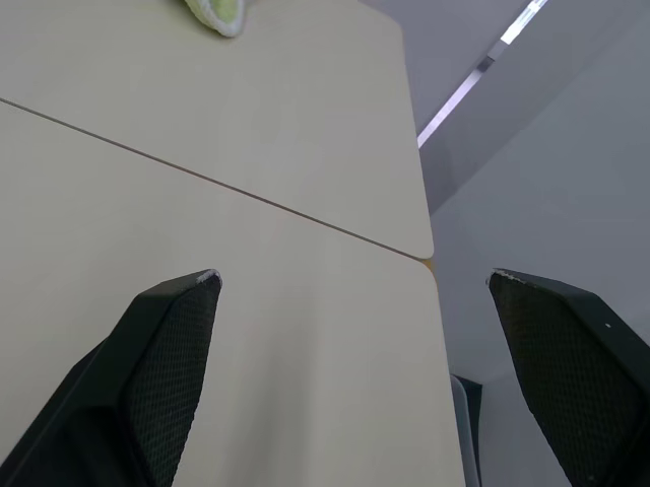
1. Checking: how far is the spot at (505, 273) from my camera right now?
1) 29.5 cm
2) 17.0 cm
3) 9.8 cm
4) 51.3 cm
3
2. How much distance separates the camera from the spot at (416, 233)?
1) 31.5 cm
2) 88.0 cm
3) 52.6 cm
1
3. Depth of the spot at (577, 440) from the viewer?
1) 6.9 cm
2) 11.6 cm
1
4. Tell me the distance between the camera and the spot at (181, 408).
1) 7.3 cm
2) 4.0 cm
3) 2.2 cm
1
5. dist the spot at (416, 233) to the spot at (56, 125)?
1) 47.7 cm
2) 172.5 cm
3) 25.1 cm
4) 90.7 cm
3
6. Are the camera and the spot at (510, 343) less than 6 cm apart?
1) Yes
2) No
2
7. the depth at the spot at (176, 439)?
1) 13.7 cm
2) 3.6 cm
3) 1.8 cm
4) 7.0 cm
4
